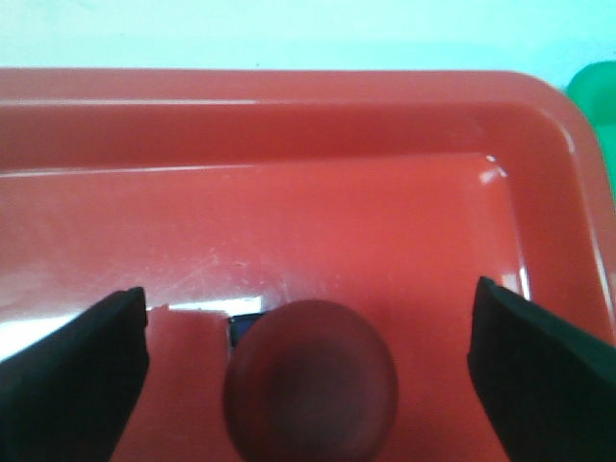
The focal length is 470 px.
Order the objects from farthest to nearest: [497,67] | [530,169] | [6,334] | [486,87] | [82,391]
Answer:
[497,67], [530,169], [486,87], [6,334], [82,391]

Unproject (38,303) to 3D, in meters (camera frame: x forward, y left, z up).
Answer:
(0.152, 0.086, -0.029)

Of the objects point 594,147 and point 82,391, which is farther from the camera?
point 594,147

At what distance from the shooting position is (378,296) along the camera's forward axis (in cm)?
17.8

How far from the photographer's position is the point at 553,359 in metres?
0.083

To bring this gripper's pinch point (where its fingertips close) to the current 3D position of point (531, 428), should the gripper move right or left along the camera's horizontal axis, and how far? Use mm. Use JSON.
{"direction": "right", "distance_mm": 43}

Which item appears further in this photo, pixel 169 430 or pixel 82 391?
pixel 169 430

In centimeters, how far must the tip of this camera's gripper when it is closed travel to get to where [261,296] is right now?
5.4

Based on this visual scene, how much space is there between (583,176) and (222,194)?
0.431ft

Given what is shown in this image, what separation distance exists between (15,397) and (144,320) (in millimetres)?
45

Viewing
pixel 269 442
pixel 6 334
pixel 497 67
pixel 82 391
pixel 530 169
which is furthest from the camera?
pixel 497 67

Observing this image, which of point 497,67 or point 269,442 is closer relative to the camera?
point 269,442

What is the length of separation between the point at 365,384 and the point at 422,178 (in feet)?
0.336

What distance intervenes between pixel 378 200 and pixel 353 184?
0.039ft

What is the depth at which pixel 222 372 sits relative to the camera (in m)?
0.160

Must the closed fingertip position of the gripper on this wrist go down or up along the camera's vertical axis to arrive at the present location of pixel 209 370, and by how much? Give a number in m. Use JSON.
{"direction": "down", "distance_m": 0.020}

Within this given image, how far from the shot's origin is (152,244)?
0.537 feet

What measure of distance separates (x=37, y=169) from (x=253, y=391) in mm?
108

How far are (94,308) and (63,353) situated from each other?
2.0 centimetres

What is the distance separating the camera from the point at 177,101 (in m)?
0.146

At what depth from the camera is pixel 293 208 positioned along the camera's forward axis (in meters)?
0.178

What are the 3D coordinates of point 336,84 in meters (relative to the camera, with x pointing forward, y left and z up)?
(0.158, -0.009, 0.042)

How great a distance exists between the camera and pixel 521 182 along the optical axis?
0.197 meters

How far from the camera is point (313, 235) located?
0.583 feet

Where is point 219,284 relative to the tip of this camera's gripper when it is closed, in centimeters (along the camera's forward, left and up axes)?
(4.9, 3.1, 0.8)

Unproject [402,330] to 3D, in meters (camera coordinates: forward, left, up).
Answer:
(0.178, -0.035, -0.044)

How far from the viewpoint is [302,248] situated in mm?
176
